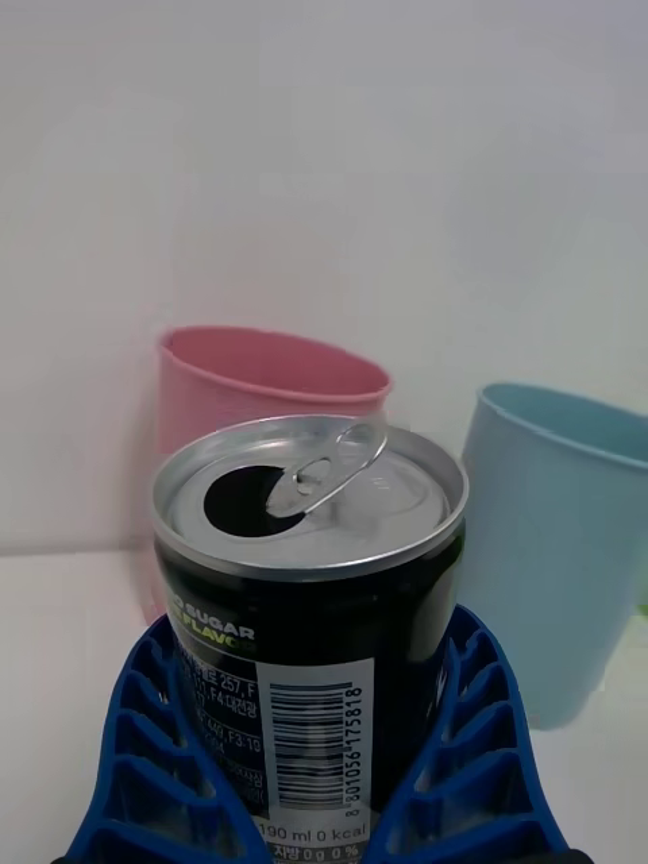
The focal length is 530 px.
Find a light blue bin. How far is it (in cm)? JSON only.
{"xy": [556, 520], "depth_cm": 33.5}
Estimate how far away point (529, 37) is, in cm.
44.3
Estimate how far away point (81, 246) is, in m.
0.395
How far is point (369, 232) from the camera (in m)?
0.463
